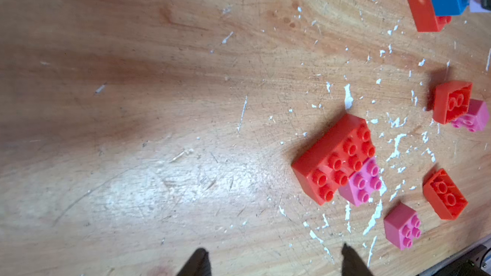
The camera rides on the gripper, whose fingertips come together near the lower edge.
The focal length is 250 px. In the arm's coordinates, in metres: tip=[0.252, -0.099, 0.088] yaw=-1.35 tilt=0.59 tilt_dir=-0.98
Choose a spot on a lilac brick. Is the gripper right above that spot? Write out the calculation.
Lilac brick: pixel (363, 183)
Spot straight below the gripper: (208, 177)
Gap right in the picture ~ 0.116 m
Gap up in the picture ~ -0.027 m
Picture right, in the arm's axes = (cos(yaw), sin(yaw)) = (cos(-1.35), sin(-1.35)) = (0.219, -0.976)
Picture up, in the arm's axes = (-sin(yaw), cos(yaw)) = (0.976, 0.219)
Move = gap right * picture right + gap up * picture up = 0.116 * (0.219, -0.976) + (-0.027) * (0.976, 0.219) = (-0.001, -0.119) m
Goal = tip + move = (0.252, -0.099) + (-0.001, -0.119) = (0.251, -0.218) m
Distance to move = sqrt((-0.001)**2 + (-0.119)**2) = 0.119 m
Lined up (within 0.02 m)? 0.119 >= 0.02, so no
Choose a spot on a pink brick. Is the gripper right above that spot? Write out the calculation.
Pink brick: pixel (403, 223)
Spot straight below the gripper: (208, 177)
Gap right in the picture ~ 0.196 m
Gap up in the picture ~ -0.097 m
Picture right, in the arm's axes = (cos(yaw), sin(yaw)) = (cos(-1.35), sin(-1.35)) = (0.219, -0.976)
Picture up, in the arm's axes = (-sin(yaw), cos(yaw)) = (0.976, 0.219)
Move = gap right * picture right + gap up * picture up = 0.196 * (0.219, -0.976) + (-0.097) * (0.976, 0.219) = (-0.052, -0.213) m
Goal = tip + move = (0.252, -0.099) + (-0.052, -0.213) = (0.200, -0.312) m
Distance to move = sqrt((-0.052)**2 + (-0.213)**2) = 0.219 m
Lined up (within 0.02 m)? 0.219 >= 0.02, so no
